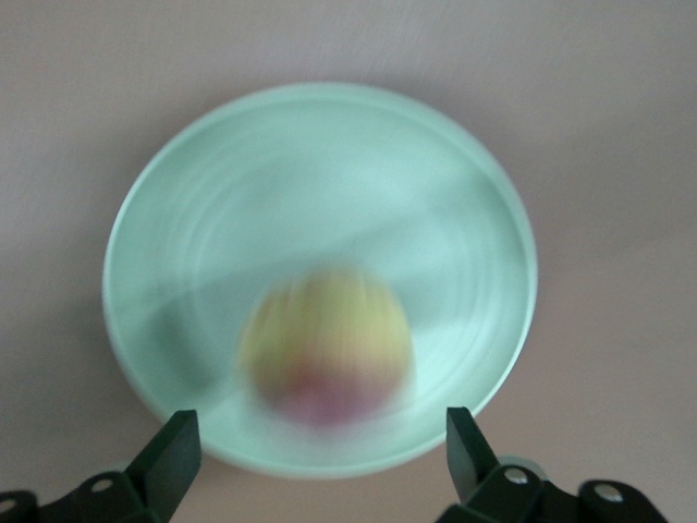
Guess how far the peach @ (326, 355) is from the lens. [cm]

22.2 centimeters

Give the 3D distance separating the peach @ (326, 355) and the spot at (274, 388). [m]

0.033 meters

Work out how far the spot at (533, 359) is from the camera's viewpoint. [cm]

27.4 centimeters

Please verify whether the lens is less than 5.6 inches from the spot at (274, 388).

no

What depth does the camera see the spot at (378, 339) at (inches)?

9.2 inches

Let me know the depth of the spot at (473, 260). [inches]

9.2 inches

